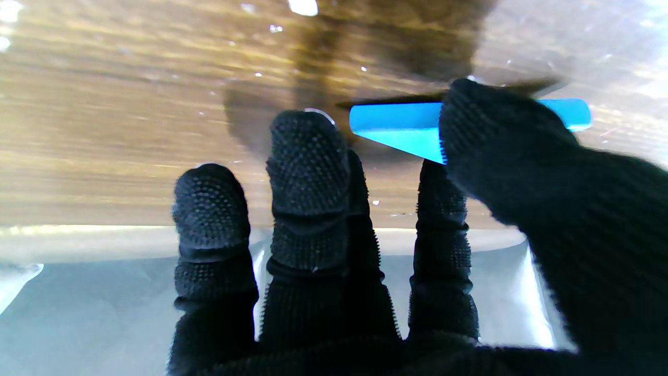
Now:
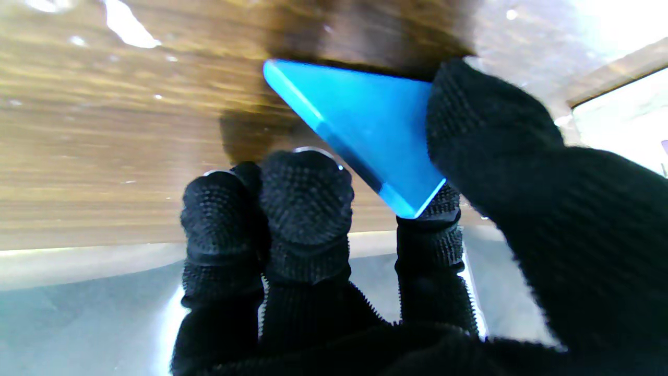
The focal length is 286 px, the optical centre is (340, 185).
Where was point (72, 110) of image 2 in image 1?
[220, 86]
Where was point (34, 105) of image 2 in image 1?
[191, 80]
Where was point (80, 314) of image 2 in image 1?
[165, 287]
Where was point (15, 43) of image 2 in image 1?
[201, 14]
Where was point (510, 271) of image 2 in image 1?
hidden
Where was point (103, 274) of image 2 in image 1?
hidden
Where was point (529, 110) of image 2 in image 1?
on the gripper
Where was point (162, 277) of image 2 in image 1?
hidden
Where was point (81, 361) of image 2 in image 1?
[164, 329]
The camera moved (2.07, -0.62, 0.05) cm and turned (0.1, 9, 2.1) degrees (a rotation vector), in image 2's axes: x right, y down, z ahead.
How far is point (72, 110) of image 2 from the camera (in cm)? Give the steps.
In image 1: (220, 86)
Lens distortion: small
With the camera's turn undone = (220, 86) rotated by (-0.1, -9, -2.1) degrees = (159, 84)
Shift in x = 159 - 72 = 87 px
Pixels from centre = 159 - 340 = -181 px
Depth = (focal length · move right - pixels from centre · move ahead) / shift = (286 · 2.07 - (-181) · 0.05) / 87 = (592.02 - (-9.05)) / 87 = 601.07 / 87 = 6.9 cm
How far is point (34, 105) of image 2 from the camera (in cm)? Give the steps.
In image 1: (191, 80)
Lens distortion: too large to triangulate
Depth by eye ≈ 6.3 cm
